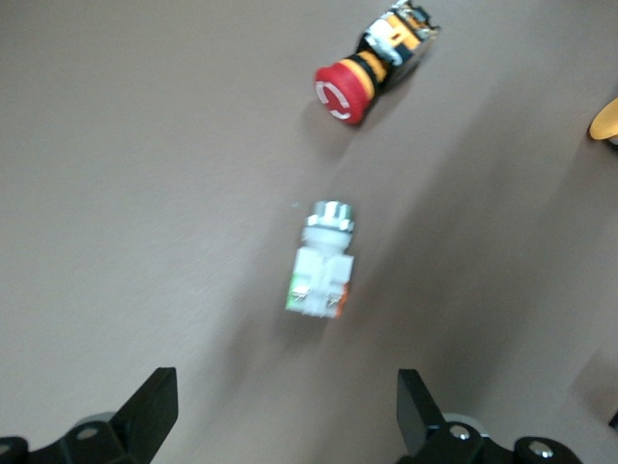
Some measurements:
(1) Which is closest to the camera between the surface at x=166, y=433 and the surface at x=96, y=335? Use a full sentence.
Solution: Between the surface at x=166, y=433 and the surface at x=96, y=335, the one that comes first in depth is the surface at x=166, y=433.
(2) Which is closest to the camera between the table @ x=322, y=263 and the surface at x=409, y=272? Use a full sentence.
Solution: Between the table @ x=322, y=263 and the surface at x=409, y=272, the one that comes first in depth is the table @ x=322, y=263.
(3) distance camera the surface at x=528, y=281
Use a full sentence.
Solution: Along the camera's viewing axis, the surface at x=528, y=281 is 9.8in out.
